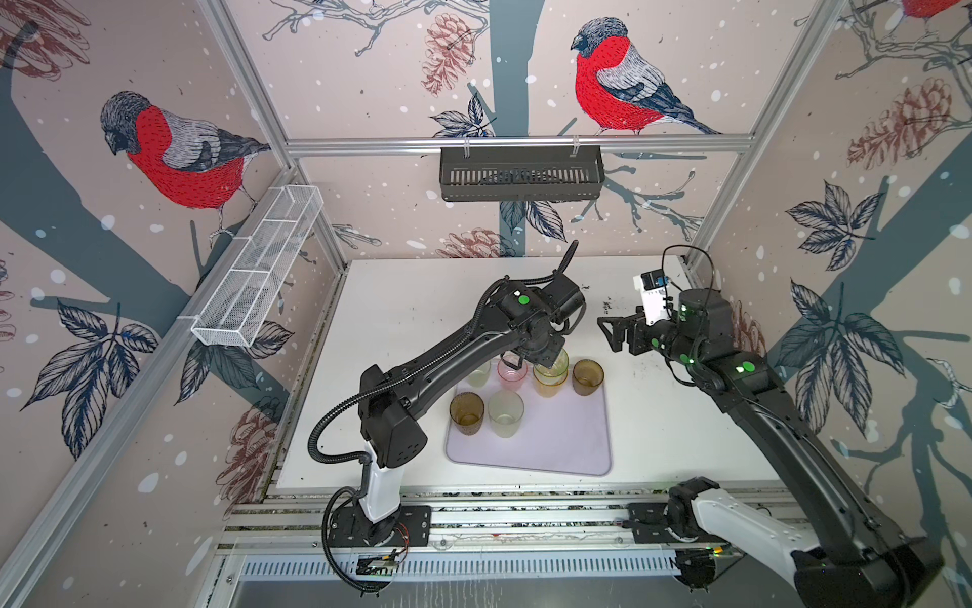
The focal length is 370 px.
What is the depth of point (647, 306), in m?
0.637
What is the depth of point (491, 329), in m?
0.505
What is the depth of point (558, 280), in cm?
60.1
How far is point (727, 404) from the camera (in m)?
0.497
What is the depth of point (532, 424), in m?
0.880
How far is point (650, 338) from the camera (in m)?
0.635
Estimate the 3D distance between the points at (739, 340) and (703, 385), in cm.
64.8
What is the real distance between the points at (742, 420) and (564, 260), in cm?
34.9
